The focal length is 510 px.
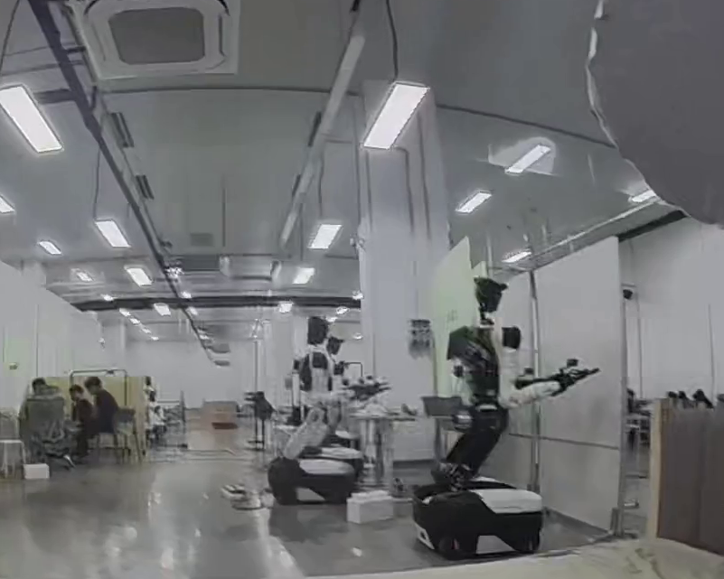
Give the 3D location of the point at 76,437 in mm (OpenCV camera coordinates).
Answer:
(-3874, 1866, 6012)

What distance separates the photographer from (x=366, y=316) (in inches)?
265.95

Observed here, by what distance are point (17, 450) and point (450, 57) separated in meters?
7.458

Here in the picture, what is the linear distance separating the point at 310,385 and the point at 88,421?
13.166ft

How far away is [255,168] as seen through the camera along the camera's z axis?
27.029 ft

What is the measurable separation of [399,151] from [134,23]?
15.612 feet

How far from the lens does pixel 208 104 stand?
7.071 metres

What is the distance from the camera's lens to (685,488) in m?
1.110

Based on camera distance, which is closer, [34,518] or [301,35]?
[34,518]

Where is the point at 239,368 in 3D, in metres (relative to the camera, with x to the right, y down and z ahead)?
(-1.947, 1.244, 7.993)

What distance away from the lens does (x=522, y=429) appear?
3.831 m

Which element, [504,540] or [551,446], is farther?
[551,446]

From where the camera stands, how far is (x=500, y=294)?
3.027m

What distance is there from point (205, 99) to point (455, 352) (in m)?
5.785

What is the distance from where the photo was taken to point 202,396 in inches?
304.35

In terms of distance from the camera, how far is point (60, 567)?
2.084m

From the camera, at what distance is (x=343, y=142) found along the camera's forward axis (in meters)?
7.668

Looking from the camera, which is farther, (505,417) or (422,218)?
(422,218)

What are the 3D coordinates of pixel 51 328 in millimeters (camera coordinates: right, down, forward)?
(-4808, 383, 7081)

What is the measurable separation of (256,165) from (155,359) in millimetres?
3521

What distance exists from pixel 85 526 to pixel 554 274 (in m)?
3.814

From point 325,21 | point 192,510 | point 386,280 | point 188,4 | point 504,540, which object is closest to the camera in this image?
point 504,540

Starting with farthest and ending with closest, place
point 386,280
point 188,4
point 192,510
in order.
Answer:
point 386,280 → point 192,510 → point 188,4
